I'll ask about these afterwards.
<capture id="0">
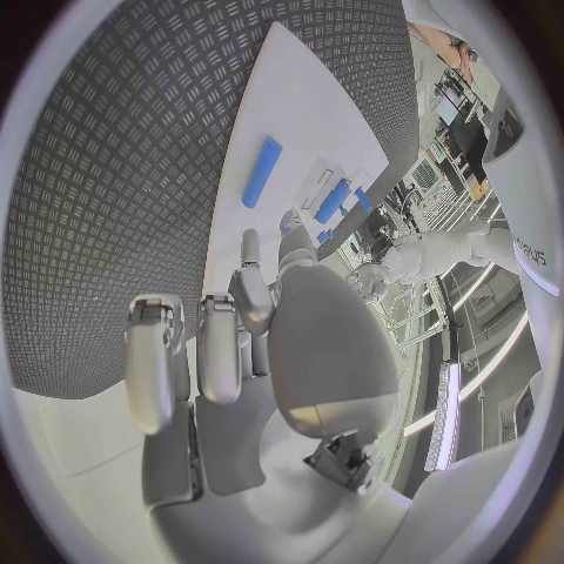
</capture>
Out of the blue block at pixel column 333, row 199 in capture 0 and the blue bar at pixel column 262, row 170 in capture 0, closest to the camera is the blue bar.
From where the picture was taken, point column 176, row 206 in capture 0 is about 4.2 inches away.
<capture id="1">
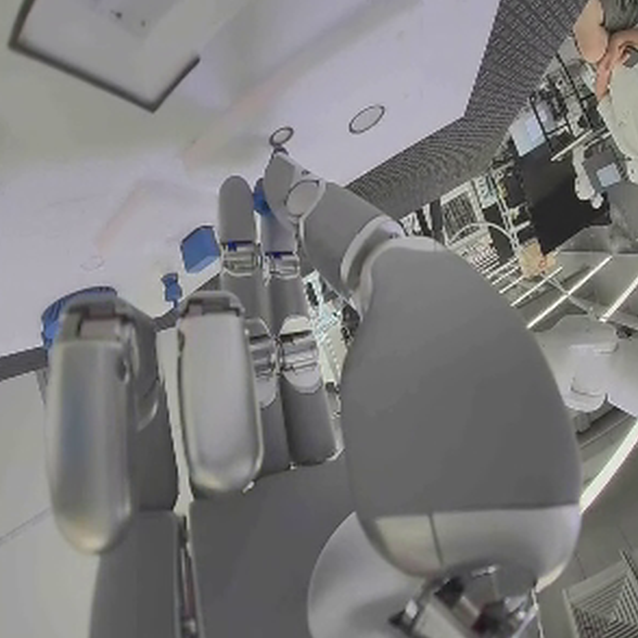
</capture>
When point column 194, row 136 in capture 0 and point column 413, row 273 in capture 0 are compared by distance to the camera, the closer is point column 194, row 136 in capture 0.
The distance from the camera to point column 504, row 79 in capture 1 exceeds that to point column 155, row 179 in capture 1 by 2.3 inches.
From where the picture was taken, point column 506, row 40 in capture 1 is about 4.8 inches away.
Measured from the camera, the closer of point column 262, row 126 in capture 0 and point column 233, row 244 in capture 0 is point column 262, row 126 in capture 0.
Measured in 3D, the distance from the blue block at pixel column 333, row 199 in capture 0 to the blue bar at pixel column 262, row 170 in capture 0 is 5.2 inches.
